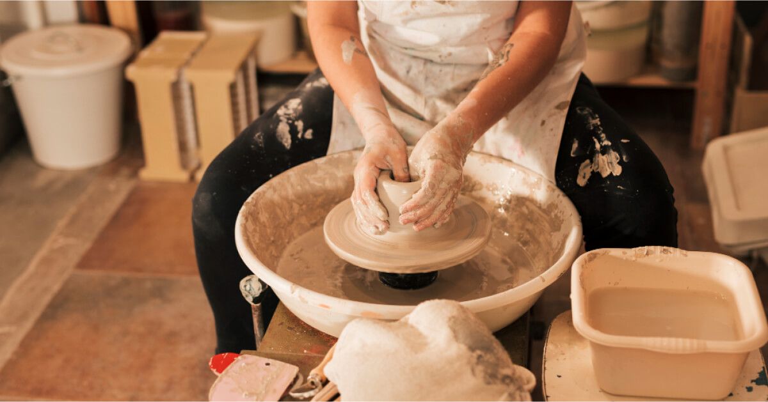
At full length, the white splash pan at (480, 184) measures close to 0.55 metres.
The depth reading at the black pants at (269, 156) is 2.09 metres.
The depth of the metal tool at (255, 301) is 1.82 metres.
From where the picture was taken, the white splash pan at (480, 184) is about 2.08 metres away.
